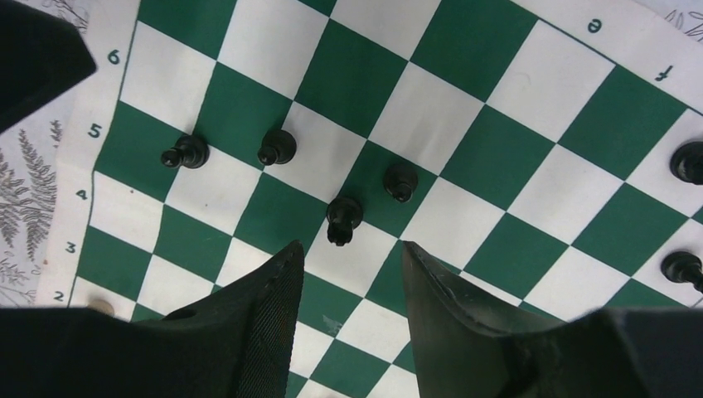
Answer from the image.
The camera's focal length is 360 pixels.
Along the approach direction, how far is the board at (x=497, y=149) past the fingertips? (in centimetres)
Roughly 3.9 cm ahead of the tips.

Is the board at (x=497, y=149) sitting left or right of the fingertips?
Right, as far as I can tell.

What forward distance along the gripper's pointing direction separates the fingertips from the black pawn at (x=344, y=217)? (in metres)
0.016 m more.

